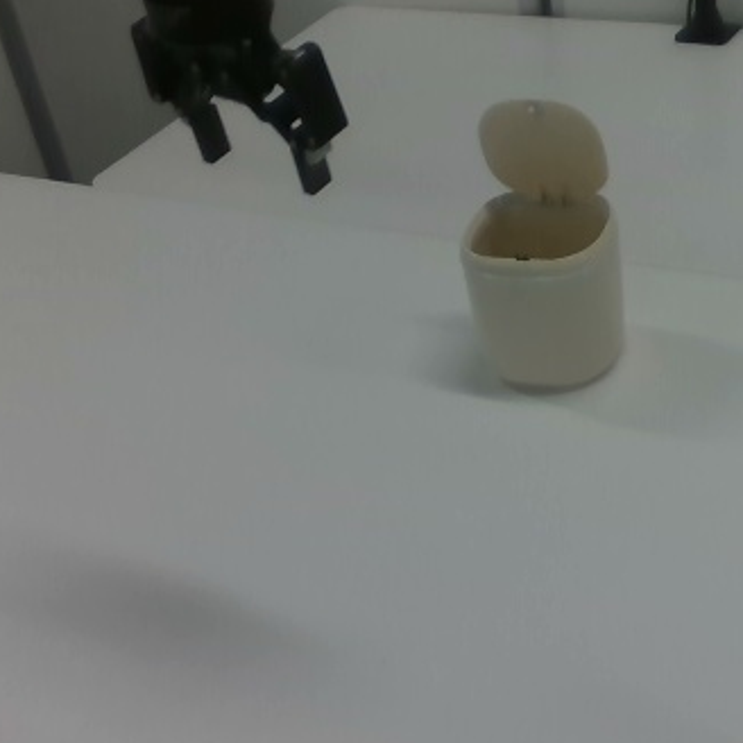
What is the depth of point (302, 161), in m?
0.865
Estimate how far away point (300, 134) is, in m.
0.849
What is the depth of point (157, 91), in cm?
90.4
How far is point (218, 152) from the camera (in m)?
0.932
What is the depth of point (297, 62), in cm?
81.1
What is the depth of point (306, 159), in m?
0.864
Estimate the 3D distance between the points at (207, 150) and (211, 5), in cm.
15.0
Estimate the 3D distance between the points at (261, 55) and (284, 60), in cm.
2.2
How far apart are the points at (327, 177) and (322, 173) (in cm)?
0.4
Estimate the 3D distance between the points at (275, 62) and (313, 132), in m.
0.047
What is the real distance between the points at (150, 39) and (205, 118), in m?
0.065
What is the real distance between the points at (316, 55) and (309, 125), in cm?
4.2
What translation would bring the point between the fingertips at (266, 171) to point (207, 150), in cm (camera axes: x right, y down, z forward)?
-4.1, -1.5, 1.1
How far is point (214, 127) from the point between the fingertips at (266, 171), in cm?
4.8
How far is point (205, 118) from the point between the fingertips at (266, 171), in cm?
5.4
